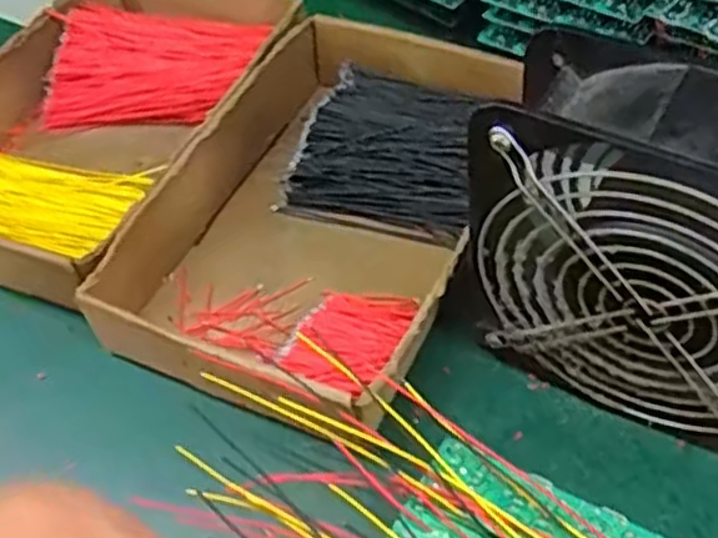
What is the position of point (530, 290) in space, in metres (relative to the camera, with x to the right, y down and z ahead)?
(0.070, 0.009, 0.341)

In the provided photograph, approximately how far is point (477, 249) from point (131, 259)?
0.590 feet

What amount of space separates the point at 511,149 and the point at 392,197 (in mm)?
168

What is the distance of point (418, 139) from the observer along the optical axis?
46.0 centimetres

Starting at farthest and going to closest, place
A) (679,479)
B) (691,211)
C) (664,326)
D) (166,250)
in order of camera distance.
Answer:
(166,250), (679,479), (664,326), (691,211)

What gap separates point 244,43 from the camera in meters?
0.52

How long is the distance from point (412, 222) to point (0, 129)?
26.2 centimetres

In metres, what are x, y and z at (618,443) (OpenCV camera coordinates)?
(0.114, 0.077, 0.363)

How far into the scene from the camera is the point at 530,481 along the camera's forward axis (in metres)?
0.28

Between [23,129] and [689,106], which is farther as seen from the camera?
[23,129]

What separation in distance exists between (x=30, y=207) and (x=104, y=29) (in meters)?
0.15

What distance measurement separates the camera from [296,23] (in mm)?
506

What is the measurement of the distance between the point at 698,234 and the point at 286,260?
23.0 centimetres

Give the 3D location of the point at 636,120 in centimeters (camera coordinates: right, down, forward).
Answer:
(9.2, -4.9, 27.5)

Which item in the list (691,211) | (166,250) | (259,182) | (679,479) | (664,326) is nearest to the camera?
(691,211)

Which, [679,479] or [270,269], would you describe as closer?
[679,479]

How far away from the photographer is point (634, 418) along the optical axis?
365 mm

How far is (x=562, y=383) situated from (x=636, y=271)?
97 mm

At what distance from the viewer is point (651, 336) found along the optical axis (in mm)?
320

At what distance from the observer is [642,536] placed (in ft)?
0.87

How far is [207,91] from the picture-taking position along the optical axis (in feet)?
1.68

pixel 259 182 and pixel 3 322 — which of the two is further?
pixel 259 182

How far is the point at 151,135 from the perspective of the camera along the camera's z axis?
0.53m
